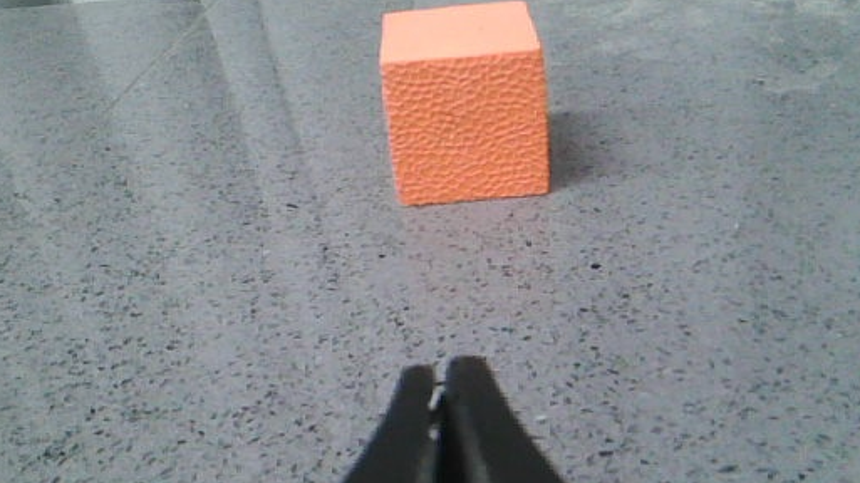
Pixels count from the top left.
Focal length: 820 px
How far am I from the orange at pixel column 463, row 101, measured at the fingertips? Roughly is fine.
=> 0.19 m.
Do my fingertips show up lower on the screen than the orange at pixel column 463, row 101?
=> Yes.
